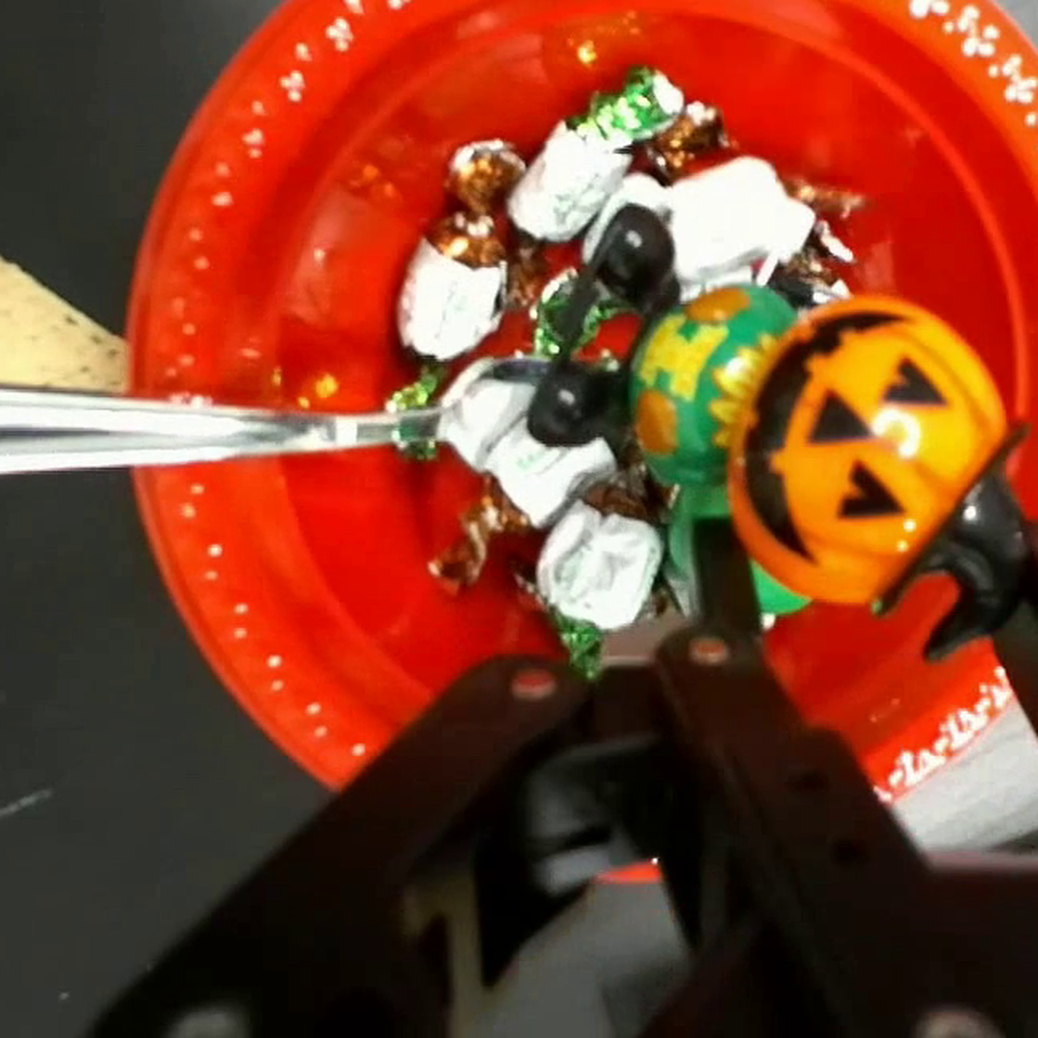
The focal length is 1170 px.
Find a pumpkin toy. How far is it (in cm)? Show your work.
Location: (864, 446)
Opposite edges: (764, 370), (946, 524)
Span in pixels = sqrt((946 - 764)^2 + (524 - 370)^2) = 238 px
True span: about 3.0 cm
Distance from the camera = focal length * true span / span in pixels = 1170 * 3.0 / 238 = 14.7 cm
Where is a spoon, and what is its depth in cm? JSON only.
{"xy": [21, 438], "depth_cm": 16.1}
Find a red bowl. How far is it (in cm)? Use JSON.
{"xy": [213, 285], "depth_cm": 18.5}
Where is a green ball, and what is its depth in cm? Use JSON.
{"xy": [705, 382], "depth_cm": 16.4}
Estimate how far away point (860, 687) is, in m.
0.229
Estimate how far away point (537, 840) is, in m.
0.116
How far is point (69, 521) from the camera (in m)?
0.236
